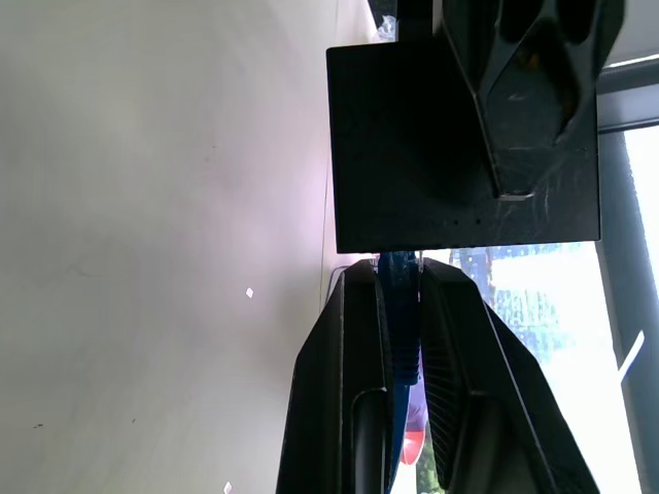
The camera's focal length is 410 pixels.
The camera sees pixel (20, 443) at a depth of 0.12 m.
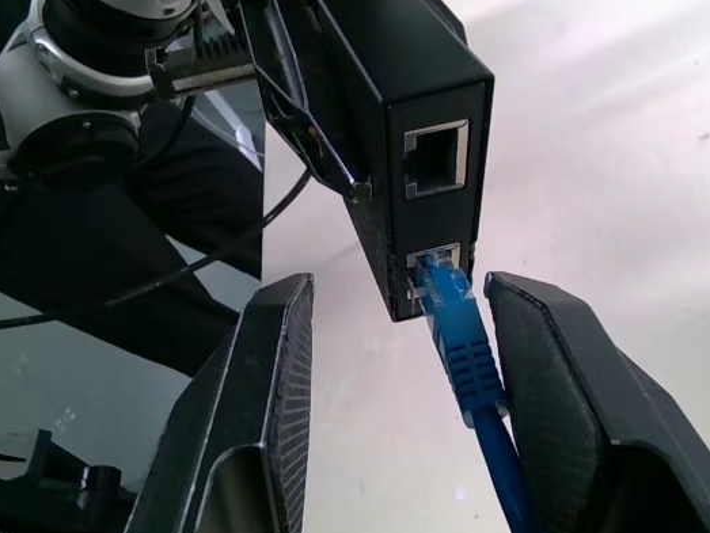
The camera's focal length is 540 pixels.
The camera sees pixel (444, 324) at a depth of 0.10 m.
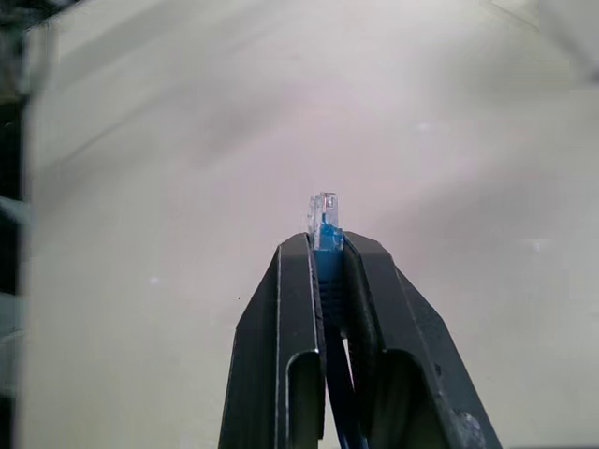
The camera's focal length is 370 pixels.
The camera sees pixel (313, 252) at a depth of 0.08 m.
